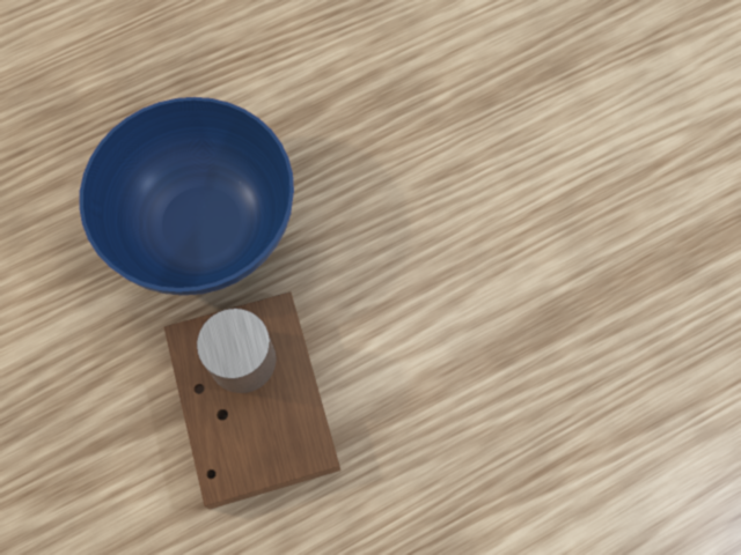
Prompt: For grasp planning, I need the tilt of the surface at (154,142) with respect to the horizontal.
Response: 61°.

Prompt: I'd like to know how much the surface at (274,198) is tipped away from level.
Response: 54°.

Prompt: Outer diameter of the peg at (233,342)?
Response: 5 cm.

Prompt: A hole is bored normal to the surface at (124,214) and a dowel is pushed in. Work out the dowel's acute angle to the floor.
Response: 41°.

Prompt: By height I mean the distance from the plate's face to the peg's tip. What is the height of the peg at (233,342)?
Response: 5 cm.

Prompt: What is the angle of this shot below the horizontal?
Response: 70°.

